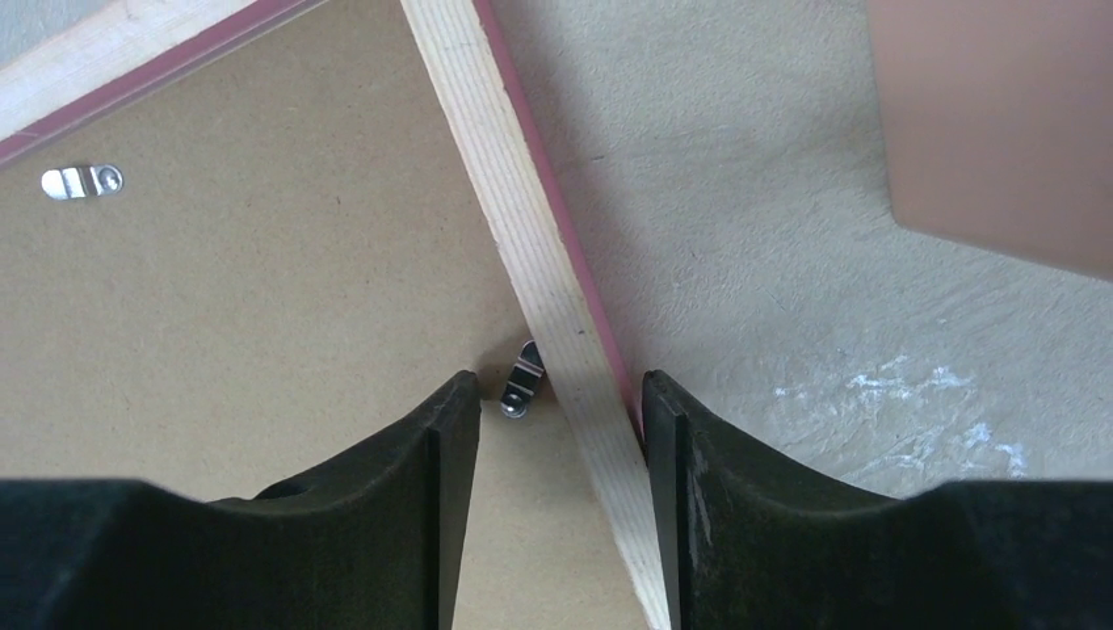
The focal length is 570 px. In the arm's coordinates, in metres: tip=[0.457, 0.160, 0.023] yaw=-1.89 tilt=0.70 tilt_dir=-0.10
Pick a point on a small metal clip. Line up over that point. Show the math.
Small metal clip: at (526, 373)
Spot straight below the gripper: (561, 382)
Offset right in the image ≈ -0.010 m
Offset up in the image ≈ 0.001 m
Image right, in the arm's axes = (cos(yaw), sin(yaw)) = (cos(-1.89), sin(-1.89)) = (-0.314, -0.949)
Image up, in the arm's axes = (-sin(yaw), cos(yaw)) = (0.949, -0.314)
Move = offset right · image right + offset up · image up = -0.010 · (-0.314, -0.949) + 0.001 · (0.949, -0.314) = (0.004, 0.009) m
New position = tip + move = (0.457, 0.160) + (0.004, 0.009) = (0.461, 0.169) m
Length of the move = √(0.004² + 0.009²) = 0.010 m
Lined up before moving (within 0.02 m)? 0.010 < 0.02, so yes
